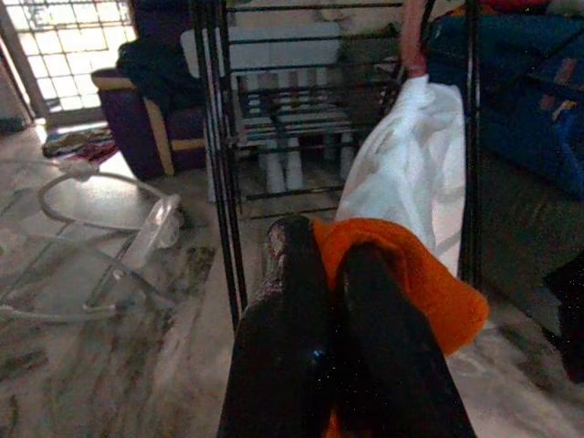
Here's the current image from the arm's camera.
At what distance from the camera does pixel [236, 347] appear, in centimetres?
About 6.3 centimetres.
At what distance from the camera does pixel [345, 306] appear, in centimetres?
About 6.4 centimetres.
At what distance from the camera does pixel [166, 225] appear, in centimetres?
About 100.7 centimetres.
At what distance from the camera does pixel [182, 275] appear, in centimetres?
About 108.7 centimetres.
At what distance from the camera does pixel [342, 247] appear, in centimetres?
About 7.4 centimetres.
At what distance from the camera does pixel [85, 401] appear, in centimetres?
About 78.7 centimetres.
